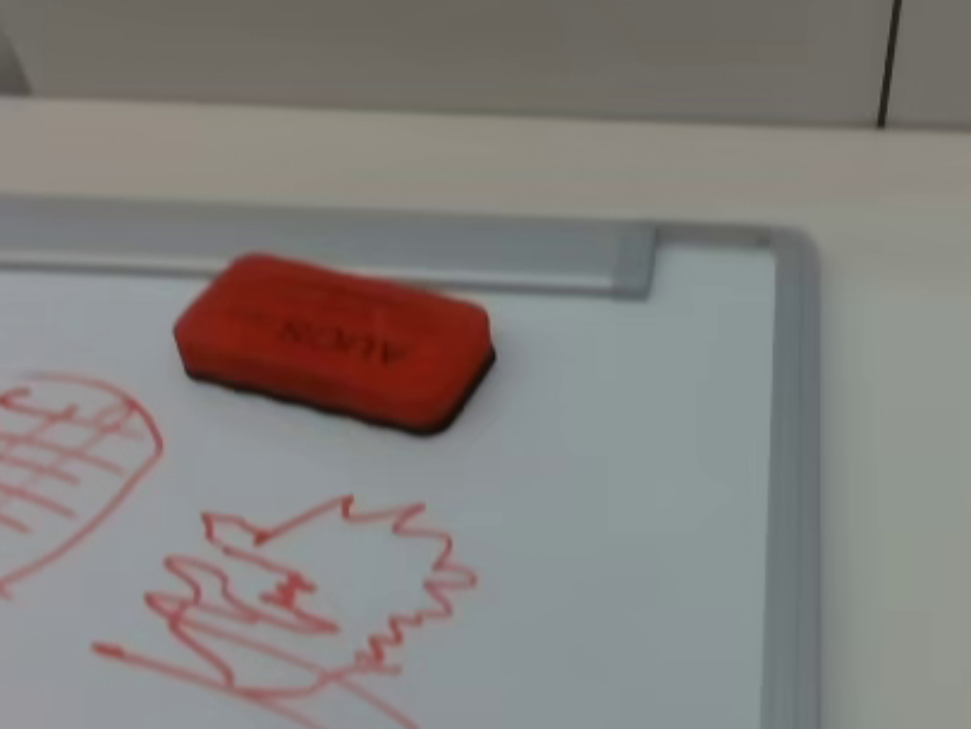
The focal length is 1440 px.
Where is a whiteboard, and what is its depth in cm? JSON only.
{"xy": [792, 641], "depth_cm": 44.2}
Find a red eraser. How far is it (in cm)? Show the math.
Location: (338, 345)
Opposite edges: (190, 303), (484, 377)
Span in the image = √((484 − 190)² + (377 − 303)²) = 303 px
Real span ≈ 11.0 cm
Distance = focal length × real span / span in the image = 1440 × 11.0 / 303 = 52.3 cm
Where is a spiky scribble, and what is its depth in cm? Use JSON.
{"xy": [300, 615], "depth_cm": 45.2}
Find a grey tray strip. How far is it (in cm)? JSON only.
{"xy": [34, 223], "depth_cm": 59.1}
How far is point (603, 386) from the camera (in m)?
0.52
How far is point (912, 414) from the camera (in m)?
0.51
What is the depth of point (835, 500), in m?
0.48
